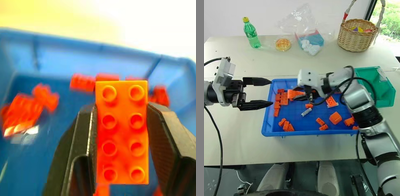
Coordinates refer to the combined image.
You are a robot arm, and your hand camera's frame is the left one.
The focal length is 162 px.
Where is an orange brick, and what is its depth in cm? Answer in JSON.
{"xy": [121, 130], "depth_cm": 9.2}
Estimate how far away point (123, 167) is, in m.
0.09
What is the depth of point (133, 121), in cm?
9.2
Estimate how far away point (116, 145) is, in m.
0.09
